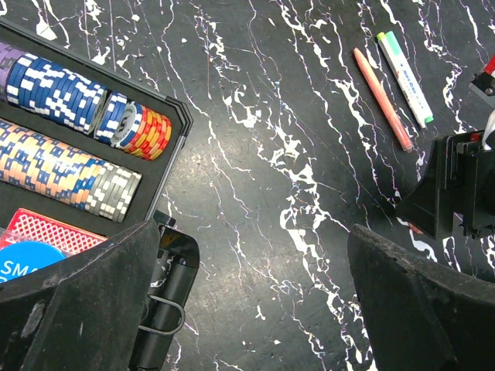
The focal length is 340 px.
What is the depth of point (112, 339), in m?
0.10
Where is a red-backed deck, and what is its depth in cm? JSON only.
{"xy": [50, 230], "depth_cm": 22.6}
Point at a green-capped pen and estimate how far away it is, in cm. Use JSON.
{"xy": [404, 67], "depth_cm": 41.1}
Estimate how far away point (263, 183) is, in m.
0.35
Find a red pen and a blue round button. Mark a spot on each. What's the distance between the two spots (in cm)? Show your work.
Red pen: pixel (382, 97), depth ≈ 39.7 cm
Blue round button: pixel (18, 263), depth ≈ 20.5 cm
Gap across the image ≈ 33.6 cm
Depth gap = 39.7 - 20.5 = 19.2 cm
Total distance = √(gap across the image² + depth gap²) = √(33.6² + 19.2²) = 38.7 cm
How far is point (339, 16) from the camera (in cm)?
39.9
